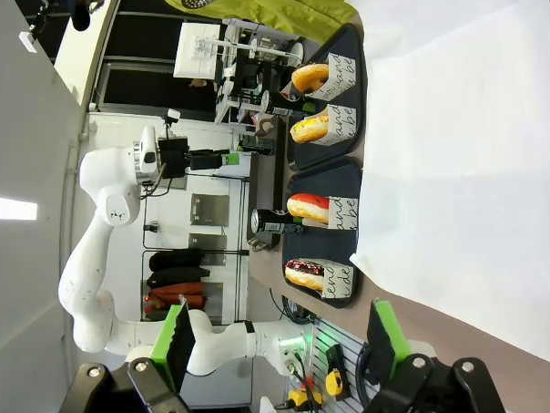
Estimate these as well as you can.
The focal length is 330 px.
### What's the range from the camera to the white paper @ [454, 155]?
The camera is 314 mm from the white paper @ [454, 155].

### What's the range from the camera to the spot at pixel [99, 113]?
The camera is 2905 mm from the spot at pixel [99, 113].

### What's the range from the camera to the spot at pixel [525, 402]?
The camera is 197 mm from the spot at pixel [525, 402].

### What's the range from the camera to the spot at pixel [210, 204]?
The camera is 3121 mm from the spot at pixel [210, 204].

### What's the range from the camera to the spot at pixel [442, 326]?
The camera is 326 mm from the spot at pixel [442, 326].

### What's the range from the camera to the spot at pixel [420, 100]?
The camera is 367 mm from the spot at pixel [420, 100].

